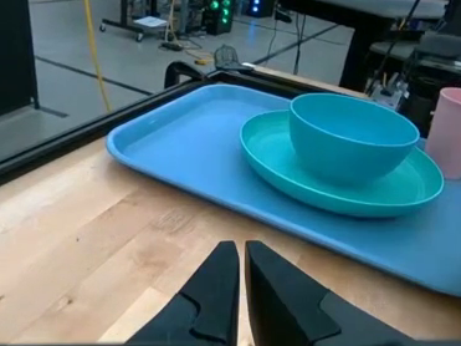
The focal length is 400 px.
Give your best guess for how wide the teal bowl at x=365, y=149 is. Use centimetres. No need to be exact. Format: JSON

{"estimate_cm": 13}

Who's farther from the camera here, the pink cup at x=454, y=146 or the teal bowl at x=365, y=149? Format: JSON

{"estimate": "pink cup"}

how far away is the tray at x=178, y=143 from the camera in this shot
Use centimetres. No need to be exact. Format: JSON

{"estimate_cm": 54}

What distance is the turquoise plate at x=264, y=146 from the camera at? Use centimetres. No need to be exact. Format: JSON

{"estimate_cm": 54}

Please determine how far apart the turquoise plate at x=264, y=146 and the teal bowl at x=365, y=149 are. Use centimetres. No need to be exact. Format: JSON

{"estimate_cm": 15}

